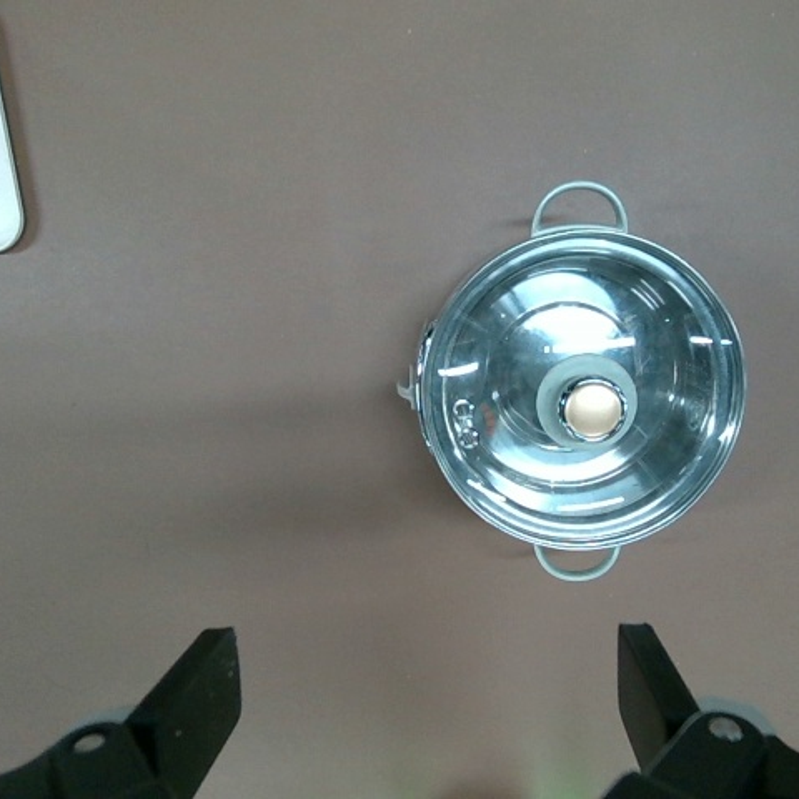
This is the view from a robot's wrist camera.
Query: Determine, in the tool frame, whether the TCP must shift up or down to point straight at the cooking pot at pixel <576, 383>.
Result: The gripper should go up.
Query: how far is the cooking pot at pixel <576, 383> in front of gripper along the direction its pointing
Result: 10.8 inches from the fingertips.
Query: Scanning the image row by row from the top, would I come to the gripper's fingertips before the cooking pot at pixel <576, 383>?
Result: No.
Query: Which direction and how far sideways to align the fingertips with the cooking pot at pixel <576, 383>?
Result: Around 3.3 inches to the right.
